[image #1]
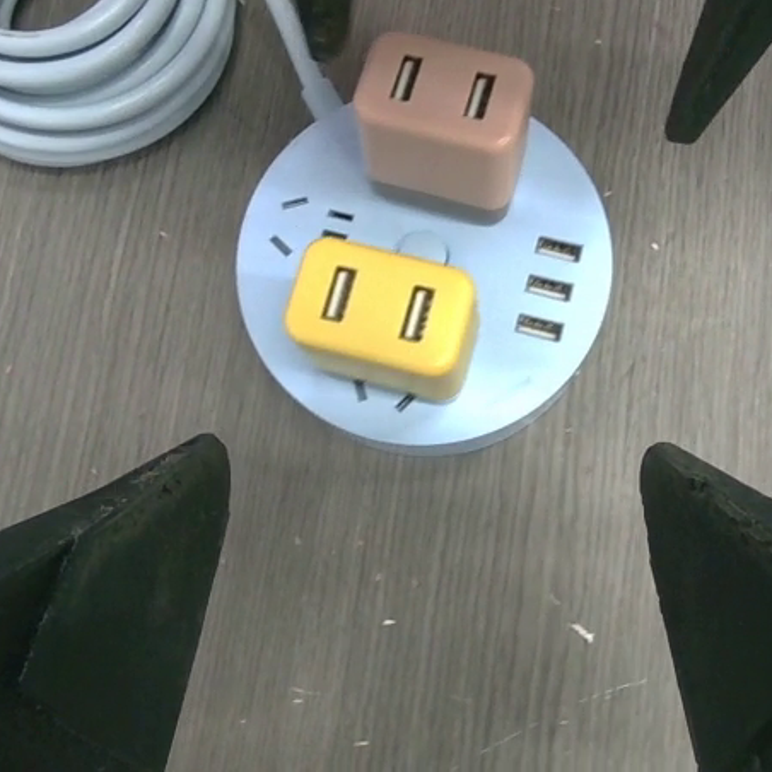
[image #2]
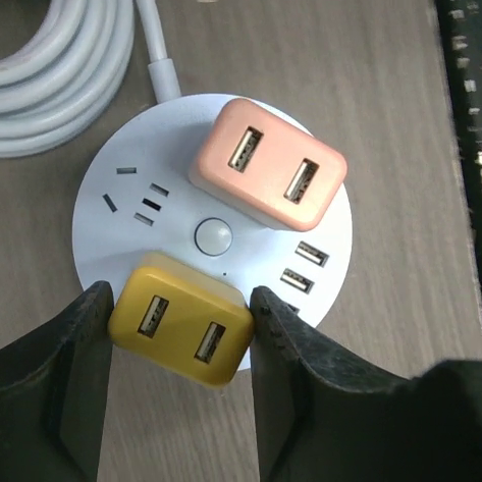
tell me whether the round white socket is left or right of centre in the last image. left
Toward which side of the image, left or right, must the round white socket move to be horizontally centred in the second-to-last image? left
